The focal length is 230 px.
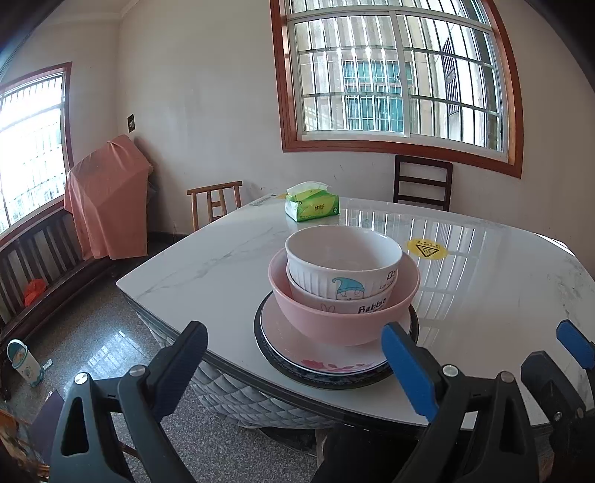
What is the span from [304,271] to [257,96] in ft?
4.911

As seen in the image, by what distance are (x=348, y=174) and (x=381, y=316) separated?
125.4 cm

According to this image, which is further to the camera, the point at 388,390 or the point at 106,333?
the point at 106,333

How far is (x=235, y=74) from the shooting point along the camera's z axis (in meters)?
1.171

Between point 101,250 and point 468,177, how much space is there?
9.346 ft

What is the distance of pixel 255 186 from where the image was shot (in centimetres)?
155.7

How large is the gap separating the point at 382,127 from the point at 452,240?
1075mm

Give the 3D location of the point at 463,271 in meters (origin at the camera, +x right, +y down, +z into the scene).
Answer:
(0.331, 0.028, 0.354)

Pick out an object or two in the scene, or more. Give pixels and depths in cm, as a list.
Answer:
- green tissue pack (311,207): 60.1 cm
- yellow sticker (427,250): 43.4 cm
- dark-rimmed plate (327,380): 18.8 cm
- pink bowl (335,323): 16.8 cm
- marble worktop (231,268): 43.5 cm

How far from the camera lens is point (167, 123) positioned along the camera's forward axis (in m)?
1.563

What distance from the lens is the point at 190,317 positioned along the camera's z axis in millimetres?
316

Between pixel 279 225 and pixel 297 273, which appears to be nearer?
pixel 297 273

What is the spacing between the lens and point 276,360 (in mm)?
210

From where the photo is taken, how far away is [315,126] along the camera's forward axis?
54.25 inches

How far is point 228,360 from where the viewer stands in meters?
0.250

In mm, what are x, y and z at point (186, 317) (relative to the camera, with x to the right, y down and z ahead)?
(-163, 94, 315)

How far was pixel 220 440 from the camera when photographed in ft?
2.131
